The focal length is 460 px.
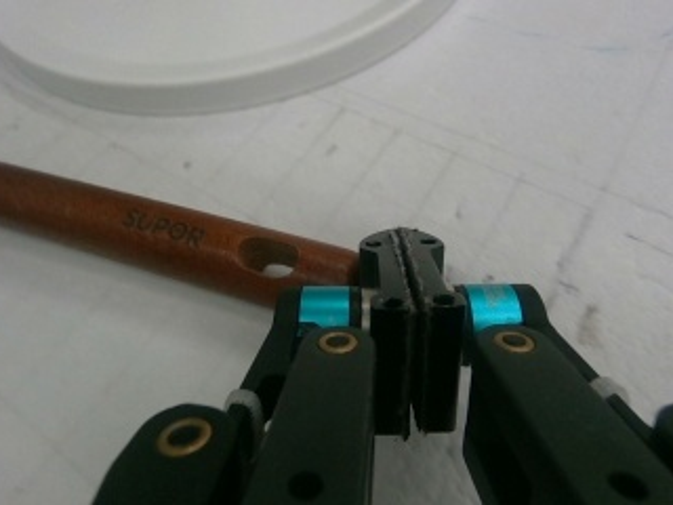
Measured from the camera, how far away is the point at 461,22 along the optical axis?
0.161 meters

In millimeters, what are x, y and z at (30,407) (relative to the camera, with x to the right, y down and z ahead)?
(-73, 37, 110)

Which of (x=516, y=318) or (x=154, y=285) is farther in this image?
(x=154, y=285)

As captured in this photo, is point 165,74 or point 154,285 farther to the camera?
point 165,74

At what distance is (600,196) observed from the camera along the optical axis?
0.122 m

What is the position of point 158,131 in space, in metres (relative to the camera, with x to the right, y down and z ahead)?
(-0.058, -0.040, 0.150)

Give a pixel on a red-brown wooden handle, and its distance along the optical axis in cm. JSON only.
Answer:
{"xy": [114, 226], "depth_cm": 11.5}

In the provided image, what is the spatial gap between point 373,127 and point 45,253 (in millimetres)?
102

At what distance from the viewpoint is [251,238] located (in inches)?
3.71

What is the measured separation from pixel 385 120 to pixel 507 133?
3.7 centimetres

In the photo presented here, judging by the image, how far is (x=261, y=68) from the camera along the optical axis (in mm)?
143

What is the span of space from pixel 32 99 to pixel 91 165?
4.4 centimetres

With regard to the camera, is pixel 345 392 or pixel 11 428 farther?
pixel 11 428

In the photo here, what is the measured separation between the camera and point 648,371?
99mm

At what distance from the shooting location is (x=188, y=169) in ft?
0.464

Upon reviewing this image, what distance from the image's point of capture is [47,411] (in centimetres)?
10.9

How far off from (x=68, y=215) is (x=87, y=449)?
0.057 m

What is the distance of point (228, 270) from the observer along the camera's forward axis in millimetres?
93
